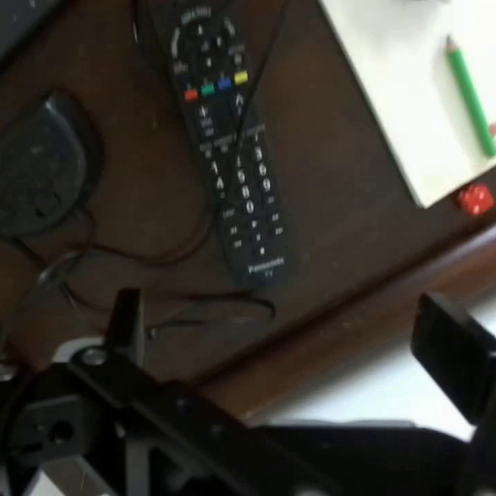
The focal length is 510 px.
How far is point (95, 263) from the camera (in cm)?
37.6
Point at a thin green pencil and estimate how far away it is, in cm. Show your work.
Pixel: (473, 103)
Edges: (447, 35), (491, 158)
Apparent span = sqrt((491 - 447)**2 + (158 - 35)**2) = 131 px
True span ~ 9.0 cm
Depth = focal length * true span / apparent span = 510 * 9.0 / 131 = 35.0 cm
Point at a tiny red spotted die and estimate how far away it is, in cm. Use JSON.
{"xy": [475, 198], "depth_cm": 35.8}
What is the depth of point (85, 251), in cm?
37.3
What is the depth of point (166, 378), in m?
0.413
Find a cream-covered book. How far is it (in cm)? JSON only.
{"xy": [398, 83], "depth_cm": 33.6}
